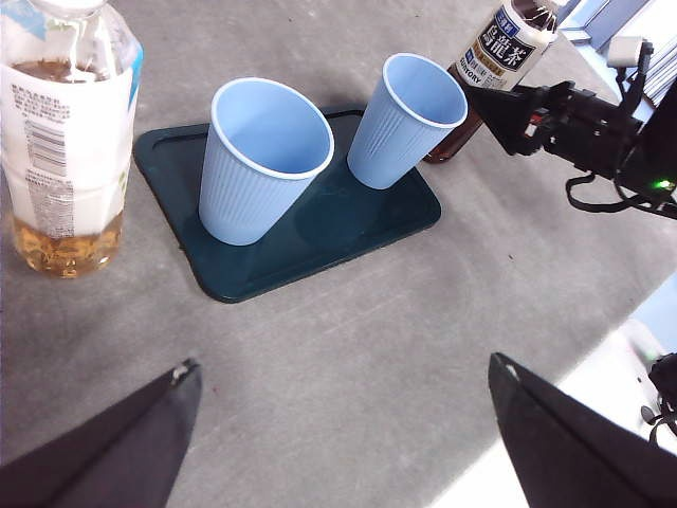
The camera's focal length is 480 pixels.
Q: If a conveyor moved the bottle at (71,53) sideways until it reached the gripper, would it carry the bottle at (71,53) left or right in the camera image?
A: right
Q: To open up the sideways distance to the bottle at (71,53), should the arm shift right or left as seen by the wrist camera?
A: right
